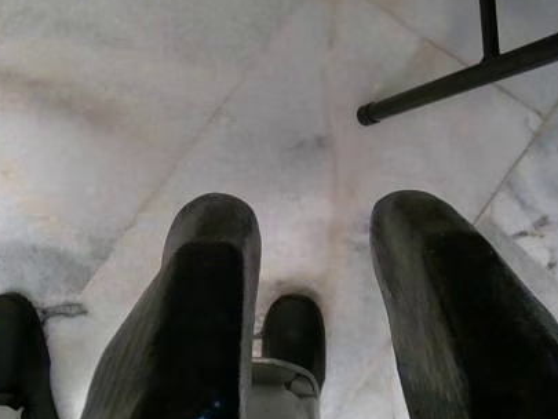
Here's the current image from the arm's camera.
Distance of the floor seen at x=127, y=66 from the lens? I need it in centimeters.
About 67.3 centimeters
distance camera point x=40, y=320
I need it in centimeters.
About 66.8 centimeters
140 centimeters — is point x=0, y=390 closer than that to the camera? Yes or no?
Yes
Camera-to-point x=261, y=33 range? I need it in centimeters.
About 66.5 centimeters
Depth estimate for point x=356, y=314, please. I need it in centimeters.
About 64.8 centimeters
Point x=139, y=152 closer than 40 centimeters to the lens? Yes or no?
No
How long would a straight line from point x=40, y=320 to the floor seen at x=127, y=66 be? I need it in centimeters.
About 31.9 centimeters
